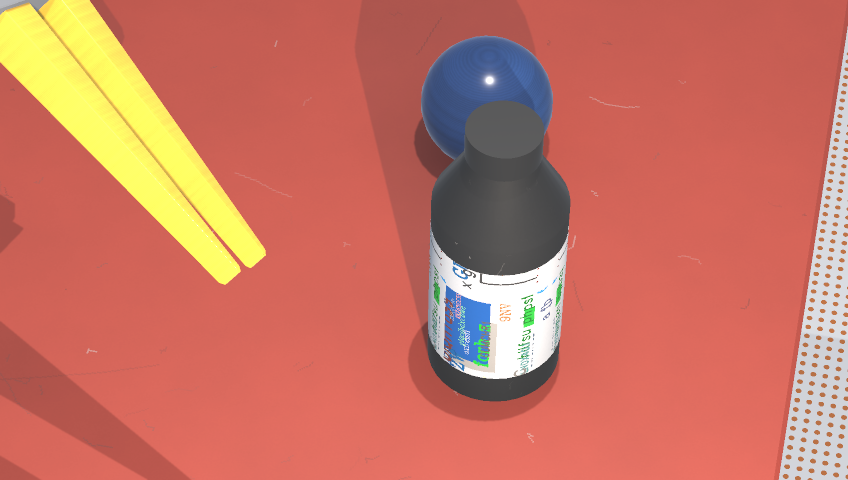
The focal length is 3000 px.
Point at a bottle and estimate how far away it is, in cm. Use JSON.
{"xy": [497, 258], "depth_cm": 115.0}
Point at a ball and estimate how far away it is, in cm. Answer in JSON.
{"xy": [478, 84], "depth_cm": 126.0}
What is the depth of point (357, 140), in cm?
131.1
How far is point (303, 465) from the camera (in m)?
1.20
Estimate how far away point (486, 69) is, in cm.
126.2
